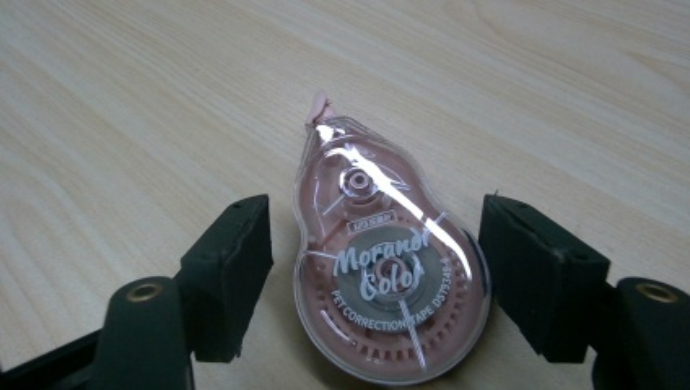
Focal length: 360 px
Prompt: i need the depth for the point at column 445, row 109
Roughly is fine.
Response: approximately 0.13 m

Prompt: I wonder if the point at column 230, row 212 is further away from the camera than the point at column 283, row 226.
Response: no

Prompt: Give the depth of the point at column 166, row 267 relative to the camera. Roughly is fine.
Response: approximately 0.11 m

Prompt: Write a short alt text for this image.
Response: A pink correction tape dispenser sits between two black gripper fingers on a pale wood-grain surface.

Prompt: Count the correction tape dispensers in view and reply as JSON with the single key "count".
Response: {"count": 1}

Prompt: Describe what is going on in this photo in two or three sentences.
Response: A pink correction tape dispenser with a clear plastic case lies on a light wood-grain surface. Two black gripper fingers reach in from the lower left and lower right, one on each side of it. The dispenser has white lettering on it and its tip points toward the top of the photo.

Prompt: Tell me which of the pink correction tape dispenser seen at column 388, row 285 and the point at column 651, row 223 is more distant from the lens.
Response: the point at column 651, row 223

